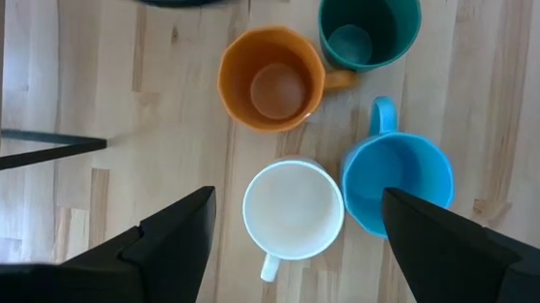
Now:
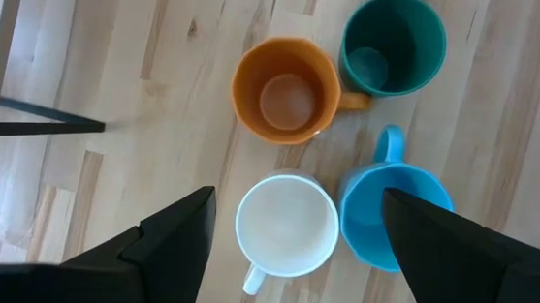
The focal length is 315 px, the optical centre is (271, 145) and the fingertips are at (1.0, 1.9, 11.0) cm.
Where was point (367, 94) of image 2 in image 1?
[352, 70]
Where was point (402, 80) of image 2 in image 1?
[387, 51]
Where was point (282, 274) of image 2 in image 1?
[296, 257]
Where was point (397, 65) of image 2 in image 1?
[379, 37]
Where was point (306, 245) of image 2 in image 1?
[315, 226]
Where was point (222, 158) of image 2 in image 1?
[223, 155]
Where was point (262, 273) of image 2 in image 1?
[276, 258]
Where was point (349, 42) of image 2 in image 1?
[326, 22]
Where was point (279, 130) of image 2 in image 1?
[273, 119]
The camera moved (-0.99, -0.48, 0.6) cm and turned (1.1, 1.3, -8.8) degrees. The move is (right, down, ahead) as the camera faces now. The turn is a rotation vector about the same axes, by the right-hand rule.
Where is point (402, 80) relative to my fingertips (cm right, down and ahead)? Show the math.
Match in image 1: (387, 51)
Lens distortion: small, but the shift is too small to rely on once the turn is undone
Depth ≈ 29.3 cm
Right of the camera = (x - centre x) × depth / focal length = (402 - 271) × 29.3 / 315 = 12.2 cm
Down from the camera = (y - centre y) × depth / focal length = (80 - 145) × 29.3 / 315 = -6.0 cm
Offset = (right, down, depth) - fingertips = (12.2, -6.0, 29.3) - (1.0, 1.9, 11.0) = (11.2, -7.9, 18.3) cm
If I closed now, would that point be between the fingertips? no
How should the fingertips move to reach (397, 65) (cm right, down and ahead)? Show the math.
Match in image 1: (379, 37)
Lens distortion: small
Corrected for the turn = (379, 37) rotated by (-1.1, -1.3, 8.8) degrees = (385, 61)
Parallax in x = 385 - 397 = -12 px
Pixels from centre = 385 - 271 = 114 px
Depth = (focal length × move right - pixels from centre × move ahead) / parallax = (315 × (-0.99) - 114 × 0.6) / (-12) = (-311.85 - 68.4) / (-12) = -380.25 / (-12) = 31.7 cm
Right of the camera = (x - centre x) × depth / focal length = (397 - 271) × 31.7 / 315 = 12.7 cm
Down from the camera = (y - centre y) × depth / focal length = (65 - 145) × 31.7 / 315 = -8.1 cm
Offset = (right, down, depth) - fingertips = (12.7, -8.1, 31.7) - (1.0, 1.9, 11.0) = (11.7, -10.0, 20.7) cm
If I closed now, would that point be between the fingertips? no
